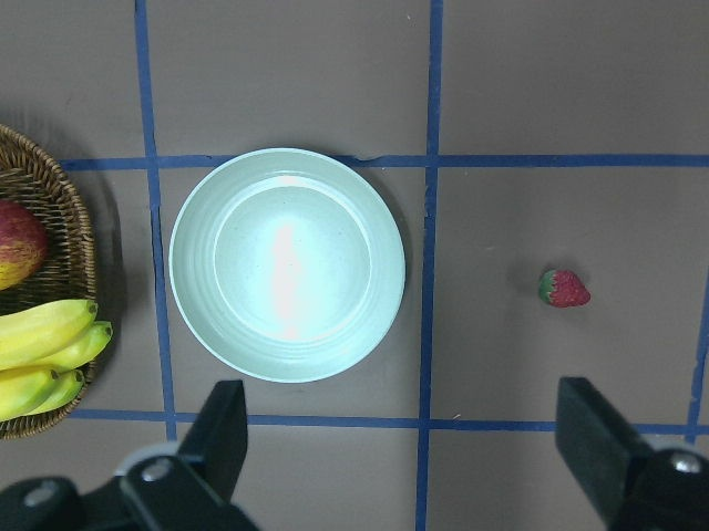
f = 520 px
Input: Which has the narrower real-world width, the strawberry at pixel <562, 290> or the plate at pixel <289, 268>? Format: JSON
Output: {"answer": "strawberry"}
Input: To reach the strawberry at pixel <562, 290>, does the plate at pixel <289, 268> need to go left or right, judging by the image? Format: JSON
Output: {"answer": "right"}
